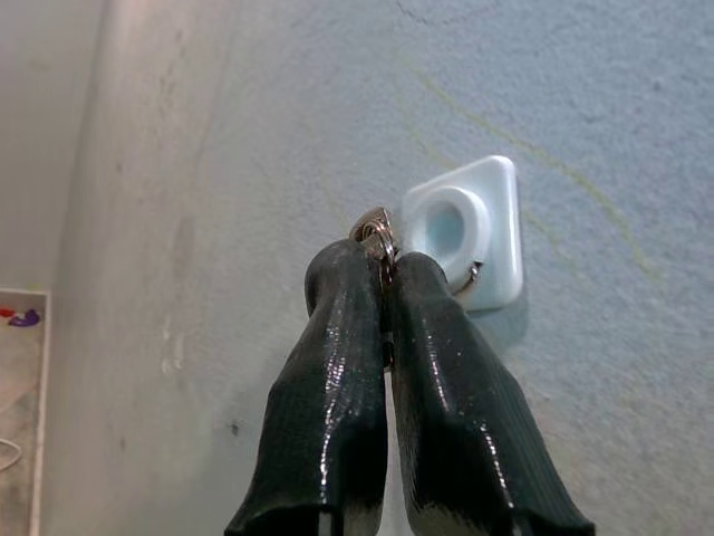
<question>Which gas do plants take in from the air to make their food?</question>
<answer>Carbon dioxide</answer>
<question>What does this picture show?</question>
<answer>It shows a pair of shiny black gripper fingers holding small metal rings next to a white square fixture on a pale blue surface.</answer>
<question>is point column 581, row 408 behind the white wall hook at pixel column 469, row 230 depth-wise
Return a boolean.</question>
<answer>false</answer>
<question>Estimate the distance from the camera to point column 302, row 48. Roughly is fine. Reply in plain English.</question>
<answer>The image puts point column 302, row 48 at a depth of 24 cm.</answer>
<question>I want to know how far the white wall hook at pixel column 469, row 230 is from point column 616, row 373. Roughly is fine. Reply in plain English.</question>
<answer>As the crow flies, the white wall hook at pixel column 469, row 230 to point column 616, row 373 is 5 cm.</answer>
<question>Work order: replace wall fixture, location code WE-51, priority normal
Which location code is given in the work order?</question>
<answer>WE-51</answer>
<question>What's the depth to point column 289, row 125? Roughly is fine. Reply in plain English.</question>
<answer>The distance between the lens and point column 289, row 125 is 24 cm.</answer>
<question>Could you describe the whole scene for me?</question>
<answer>Two glossy black gripper fingers reach up from the bottom of the view and close around some small silver metal rings. Just beside them is a white square piece with rounded corners and a round raised part, mounted on a pale blue, textured surface with faint yellowish marks. At the far left edge there is a strip of another area with small red and purple items.</answer>
